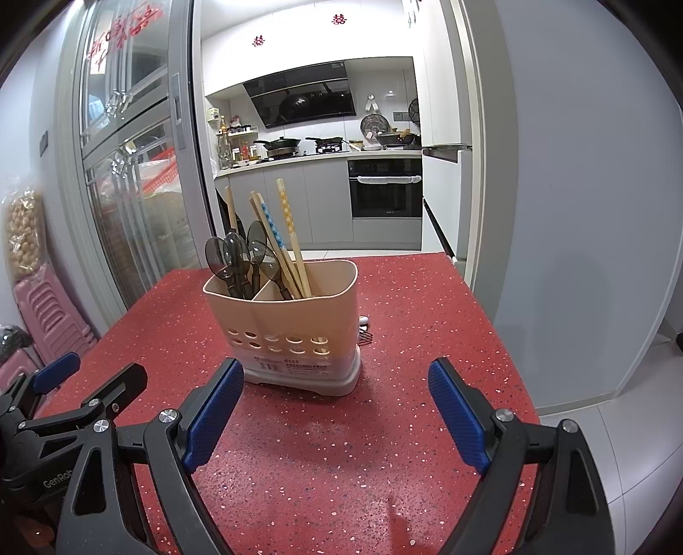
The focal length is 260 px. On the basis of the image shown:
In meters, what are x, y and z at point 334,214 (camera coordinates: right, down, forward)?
(-0.003, -0.595, 1.947)

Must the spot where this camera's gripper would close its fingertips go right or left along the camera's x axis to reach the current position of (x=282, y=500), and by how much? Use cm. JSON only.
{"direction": "left", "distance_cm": 4.7}

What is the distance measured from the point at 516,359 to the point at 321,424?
1.808ft

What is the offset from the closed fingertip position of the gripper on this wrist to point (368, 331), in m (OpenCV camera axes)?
(0.046, 0.019, 0.241)

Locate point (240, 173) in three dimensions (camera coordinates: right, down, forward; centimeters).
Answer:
(-78.0, -97.7, 192.2)

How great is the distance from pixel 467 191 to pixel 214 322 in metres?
0.586

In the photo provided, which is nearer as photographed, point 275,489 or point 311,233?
point 275,489

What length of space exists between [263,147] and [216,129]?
517mm

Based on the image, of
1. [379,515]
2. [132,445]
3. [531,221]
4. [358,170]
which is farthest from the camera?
[358,170]

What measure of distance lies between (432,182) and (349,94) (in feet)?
4.725

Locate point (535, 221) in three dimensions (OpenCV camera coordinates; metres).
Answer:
(0.372, -0.131, 0.369)

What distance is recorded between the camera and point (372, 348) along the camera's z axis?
33.9cm

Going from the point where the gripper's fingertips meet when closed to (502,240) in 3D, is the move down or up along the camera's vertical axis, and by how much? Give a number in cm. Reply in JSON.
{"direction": "up", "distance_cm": 13.2}

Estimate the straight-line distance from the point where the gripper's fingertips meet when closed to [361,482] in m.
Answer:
0.143

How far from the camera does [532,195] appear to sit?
0.349m

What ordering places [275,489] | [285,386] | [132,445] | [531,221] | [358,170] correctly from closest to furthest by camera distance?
[132,445] → [275,489] → [285,386] → [531,221] → [358,170]

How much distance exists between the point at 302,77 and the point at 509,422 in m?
2.338

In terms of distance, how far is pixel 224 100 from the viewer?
190.1 cm

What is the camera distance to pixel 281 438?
233 millimetres

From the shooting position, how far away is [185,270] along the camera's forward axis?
662 mm

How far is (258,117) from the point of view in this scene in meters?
2.028

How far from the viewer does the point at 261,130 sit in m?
2.108

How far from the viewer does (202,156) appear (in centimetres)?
53.4

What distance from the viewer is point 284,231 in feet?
6.954

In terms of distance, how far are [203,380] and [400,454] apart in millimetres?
258

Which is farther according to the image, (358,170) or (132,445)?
(358,170)

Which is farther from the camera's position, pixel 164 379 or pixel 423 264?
pixel 423 264
